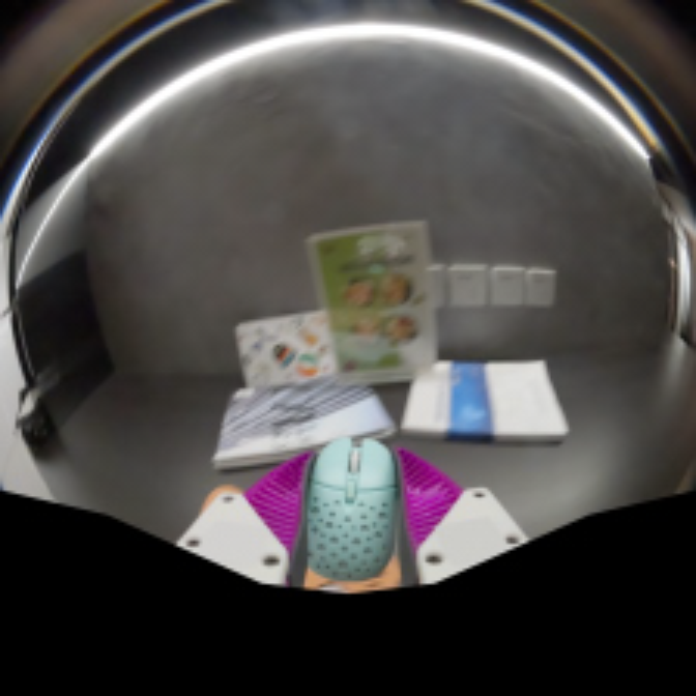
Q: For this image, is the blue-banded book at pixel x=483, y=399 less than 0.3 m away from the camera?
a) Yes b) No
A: b
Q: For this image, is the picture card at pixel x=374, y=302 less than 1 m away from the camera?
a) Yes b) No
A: a
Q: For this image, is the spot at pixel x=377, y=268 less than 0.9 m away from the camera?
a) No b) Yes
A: b
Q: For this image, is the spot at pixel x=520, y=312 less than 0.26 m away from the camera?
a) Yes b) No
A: b
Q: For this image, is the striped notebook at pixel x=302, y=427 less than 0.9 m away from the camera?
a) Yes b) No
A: a
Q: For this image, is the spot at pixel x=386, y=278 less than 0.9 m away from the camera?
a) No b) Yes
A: b
